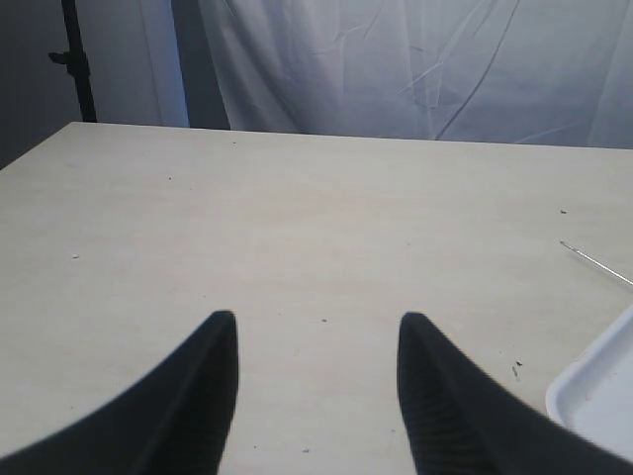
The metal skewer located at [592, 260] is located 39.5 centimeters from the end effector's fingertips.
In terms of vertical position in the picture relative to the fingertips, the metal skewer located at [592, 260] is further up.
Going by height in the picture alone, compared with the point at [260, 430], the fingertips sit higher.
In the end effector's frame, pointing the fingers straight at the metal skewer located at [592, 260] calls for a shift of 24.2 centimeters right and 11.7 centimeters down.
